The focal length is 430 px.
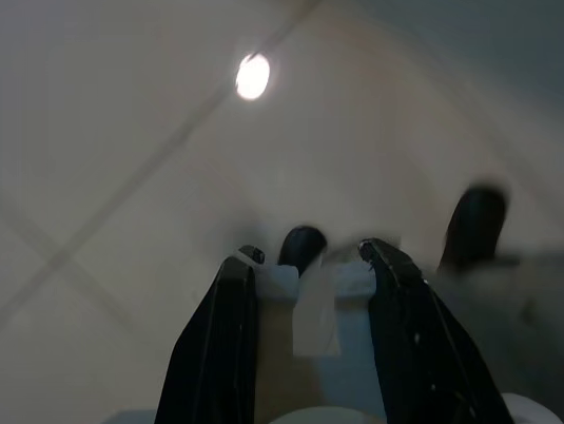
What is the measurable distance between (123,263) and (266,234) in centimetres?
21.7

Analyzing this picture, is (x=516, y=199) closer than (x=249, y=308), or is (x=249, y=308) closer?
(x=249, y=308)

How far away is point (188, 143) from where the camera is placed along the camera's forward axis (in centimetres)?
61.7

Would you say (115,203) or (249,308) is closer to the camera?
(249,308)

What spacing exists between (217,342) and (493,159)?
64.9 cm

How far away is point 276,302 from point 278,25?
0.568 meters

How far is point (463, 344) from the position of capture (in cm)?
7.4

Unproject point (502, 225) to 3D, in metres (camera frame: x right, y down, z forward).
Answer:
(0.326, 0.019, 0.642)

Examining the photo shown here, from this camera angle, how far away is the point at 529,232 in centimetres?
63.7

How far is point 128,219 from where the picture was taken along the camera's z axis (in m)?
0.628

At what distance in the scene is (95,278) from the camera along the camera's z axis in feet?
2.093

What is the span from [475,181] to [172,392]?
643 mm

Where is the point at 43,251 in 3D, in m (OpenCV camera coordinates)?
(-0.355, 0.059, 0.629)

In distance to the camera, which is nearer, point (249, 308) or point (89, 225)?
point (249, 308)

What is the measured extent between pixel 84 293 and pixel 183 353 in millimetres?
639

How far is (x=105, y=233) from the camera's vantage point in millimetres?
629

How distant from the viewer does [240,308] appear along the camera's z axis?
8.2cm

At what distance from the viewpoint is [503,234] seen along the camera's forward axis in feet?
2.107

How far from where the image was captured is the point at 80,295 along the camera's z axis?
0.641 metres

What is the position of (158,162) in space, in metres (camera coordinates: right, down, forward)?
(-0.179, -0.071, 0.618)

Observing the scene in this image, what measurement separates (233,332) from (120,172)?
0.590 m
